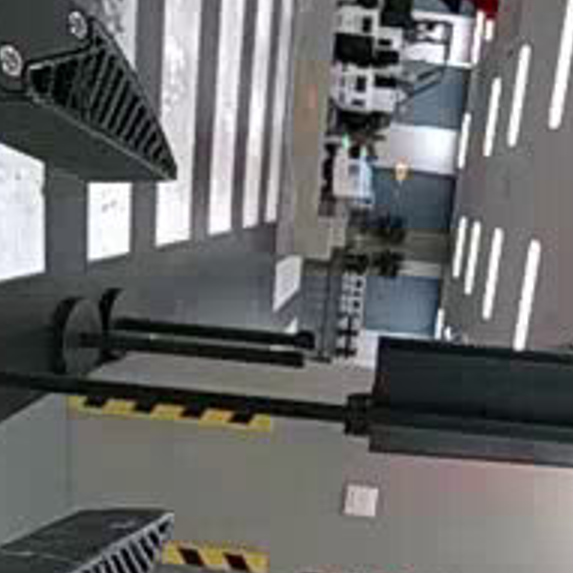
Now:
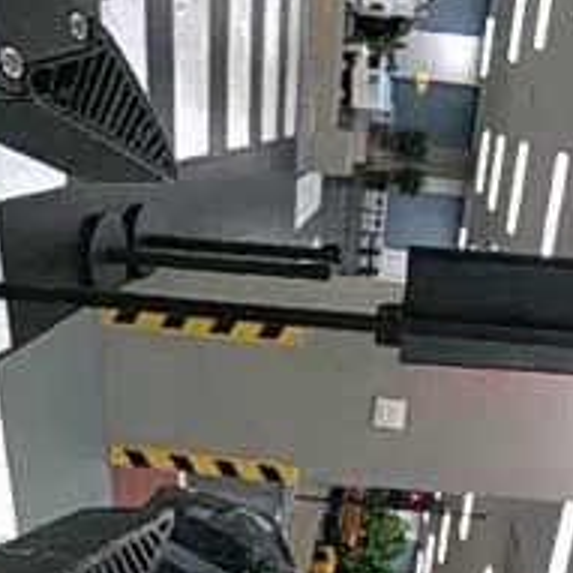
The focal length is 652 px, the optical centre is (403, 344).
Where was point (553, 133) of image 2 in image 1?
[526, 223]
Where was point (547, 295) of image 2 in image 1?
[514, 387]
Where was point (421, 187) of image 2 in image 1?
[400, 270]
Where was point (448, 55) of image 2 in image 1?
[427, 146]
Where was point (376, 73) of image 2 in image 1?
[357, 163]
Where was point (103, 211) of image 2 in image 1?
[79, 296]
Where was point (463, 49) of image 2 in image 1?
[441, 141]
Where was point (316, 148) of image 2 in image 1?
[297, 232]
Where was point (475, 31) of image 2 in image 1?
[452, 125]
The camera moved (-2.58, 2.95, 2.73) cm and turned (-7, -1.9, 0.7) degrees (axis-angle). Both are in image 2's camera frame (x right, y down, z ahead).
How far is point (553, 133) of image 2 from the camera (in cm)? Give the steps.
Same point in image 1: (526, 223)
Lens distortion: small
Corrected for the turn = (526, 223) rotated by (7, 1.9, -0.7) degrees = (551, 135)
Disparity in x = 551 − 553 = -2 px, too small to triangulate
Estimated depth ≈ 653.5 cm
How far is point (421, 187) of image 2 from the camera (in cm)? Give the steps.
Same point in image 1: (400, 270)
Lens distortion: small
Corrected for the turn = (400, 270) rotated by (7, 1.9, -0.7) degrees = (420, 188)
Disparity in x = 420 − 421 = -1 px, too small to triangulate
Estimated depth ≈ 1035.4 cm
